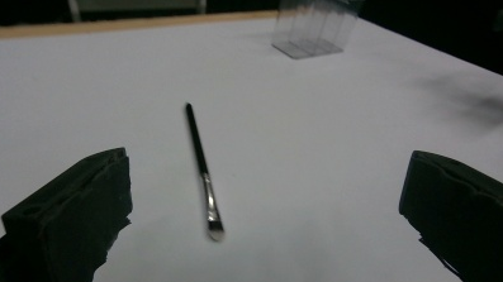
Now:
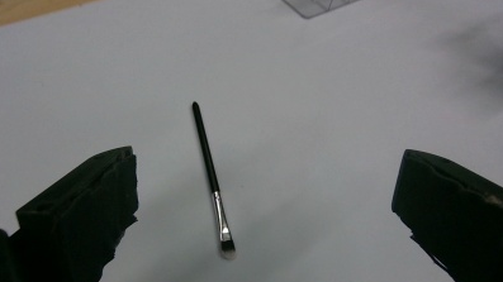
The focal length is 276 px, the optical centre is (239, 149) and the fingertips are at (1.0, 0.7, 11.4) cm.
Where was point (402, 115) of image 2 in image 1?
[389, 132]
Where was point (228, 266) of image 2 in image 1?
[216, 248]
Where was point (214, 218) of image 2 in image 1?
[202, 199]
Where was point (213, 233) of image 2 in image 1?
[200, 214]
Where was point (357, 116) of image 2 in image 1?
[346, 130]
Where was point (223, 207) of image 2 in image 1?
[213, 190]
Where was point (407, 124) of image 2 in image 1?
[395, 139]
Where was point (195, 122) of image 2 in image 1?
[188, 119]
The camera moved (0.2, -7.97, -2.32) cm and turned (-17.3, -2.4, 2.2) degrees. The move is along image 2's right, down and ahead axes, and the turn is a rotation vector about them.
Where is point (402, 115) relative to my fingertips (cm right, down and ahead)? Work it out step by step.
In image 1: (389, 132)
Lens distortion: small
With the camera's turn undone = (389, 132) rotated by (17.3, 2.4, -2.2) degrees = (413, 36)
Disparity in y = 36 - 115 = -79 px
Pixels from centre = 36 - 149 = -113 px
Depth = (focal length * move down - pixels from centre * move ahead) / disparity = (276 * (-7.97) - (-113) * (-2.32)) / (-79) = (-2199.72 - 262.16) / (-79) = -2461.88 / (-79) = 31.2 cm
Right of the camera ~ 18.6 cm
Down from the camera ~ -3.9 cm
From the fingertips = (right, down, depth) - fingertips = (18.6, -3.9, 31.2) - (1.0, 0.7, 11.4) = (17.6, -4.6, 19.8) cm
Between the fingers? no
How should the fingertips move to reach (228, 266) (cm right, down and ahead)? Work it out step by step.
In image 1: (216, 248)
Lens distortion: small
With the camera's turn undone = (216, 248) rotated by (17.3, 2.4, -2.2) degrees = (231, 161)
Disparity in y = 161 - 266 = -105 px
Pixels from centre = 161 - 149 = 12 px
Depth = (focal length * move down - pixels from centre * move ahead) / disparity = (276 * (-7.97) - 12 * (-2.32)) / (-105) = (-2199.72 - (-27.84)) / (-105) = -2171.88 / (-105) = 20.7 cm
Right of the camera = (x - centre x) * depth / focal length = (228 - 239) * 20.7 / 276 = -0.8 cm
Down from the camera = (y - centre y) * depth / focal length = (266 - 149) * 20.7 / 276 = 8.8 cm
From the fingertips = (right, down, depth) - fingertips = (-0.8, 8.8, 20.7) - (1.0, 0.7, 11.4) = (-1.8, 8.1, 9.3) cm
Between the fingers? no
